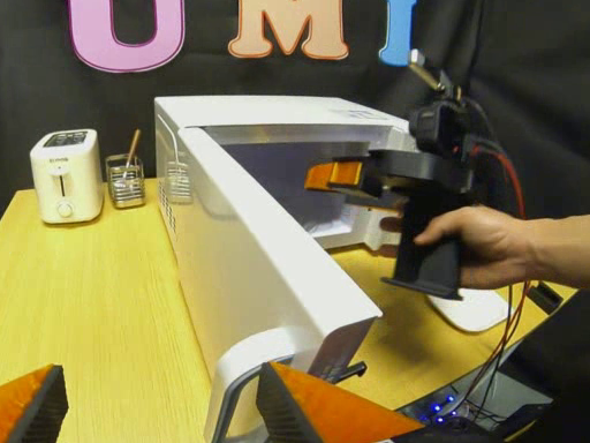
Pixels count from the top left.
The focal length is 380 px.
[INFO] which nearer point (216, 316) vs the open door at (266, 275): The open door at (266, 275)
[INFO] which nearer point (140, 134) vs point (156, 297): Point (156, 297)
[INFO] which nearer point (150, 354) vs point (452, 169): Point (452, 169)
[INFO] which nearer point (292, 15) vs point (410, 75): Point (292, 15)
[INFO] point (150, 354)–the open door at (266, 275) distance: 11 inches
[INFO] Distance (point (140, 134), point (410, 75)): 34 inches
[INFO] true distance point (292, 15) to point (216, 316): 34 inches
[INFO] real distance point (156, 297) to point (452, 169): 16 inches
